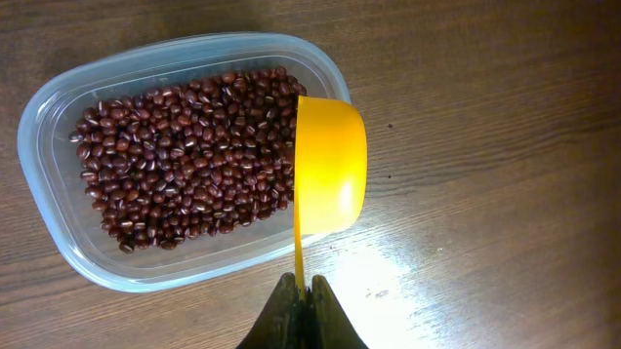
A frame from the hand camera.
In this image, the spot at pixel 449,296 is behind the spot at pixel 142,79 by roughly 16 cm.
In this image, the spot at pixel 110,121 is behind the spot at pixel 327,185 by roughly 5 cm.
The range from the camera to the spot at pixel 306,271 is 27 cm.
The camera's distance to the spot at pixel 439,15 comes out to 26 cm.
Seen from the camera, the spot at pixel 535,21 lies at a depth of 29 cm.
